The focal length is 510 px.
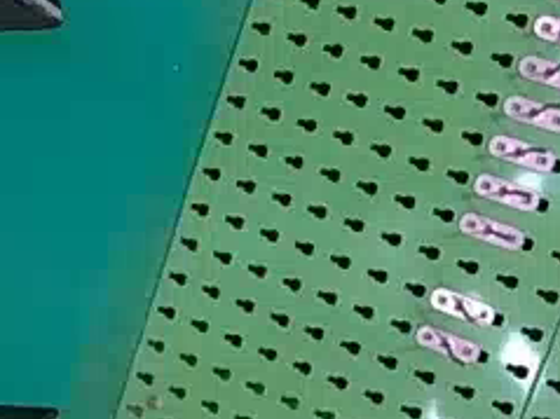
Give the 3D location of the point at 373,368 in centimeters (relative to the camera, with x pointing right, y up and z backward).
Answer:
(13.9, -23.5, -73.6)

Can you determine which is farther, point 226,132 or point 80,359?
point 226,132

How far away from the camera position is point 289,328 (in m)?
0.761

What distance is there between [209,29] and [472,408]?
638 millimetres

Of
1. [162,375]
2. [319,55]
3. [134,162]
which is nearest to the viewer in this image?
[134,162]

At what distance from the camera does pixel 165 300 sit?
803 mm

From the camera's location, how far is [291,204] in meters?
0.751

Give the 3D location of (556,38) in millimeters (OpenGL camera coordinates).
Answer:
(377, 234, -669)

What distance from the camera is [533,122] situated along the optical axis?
67.3 cm

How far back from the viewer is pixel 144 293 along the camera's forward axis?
769mm

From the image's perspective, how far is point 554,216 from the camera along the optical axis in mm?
673

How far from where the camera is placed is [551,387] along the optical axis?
683 mm

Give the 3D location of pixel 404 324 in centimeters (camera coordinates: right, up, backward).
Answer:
(18.5, -17.1, -74.3)

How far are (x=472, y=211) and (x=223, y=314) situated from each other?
39.9cm

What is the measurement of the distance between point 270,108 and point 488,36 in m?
0.324

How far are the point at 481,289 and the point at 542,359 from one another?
13.0 cm

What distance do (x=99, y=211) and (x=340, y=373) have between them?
41.9 centimetres

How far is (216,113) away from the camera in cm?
77.4

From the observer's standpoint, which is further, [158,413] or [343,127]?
[158,413]

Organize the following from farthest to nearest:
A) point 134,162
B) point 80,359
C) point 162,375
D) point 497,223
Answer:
point 162,375, point 497,223, point 80,359, point 134,162

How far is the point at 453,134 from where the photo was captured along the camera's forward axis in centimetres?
70.0

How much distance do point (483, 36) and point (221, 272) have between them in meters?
0.511

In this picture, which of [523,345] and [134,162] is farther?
[523,345]
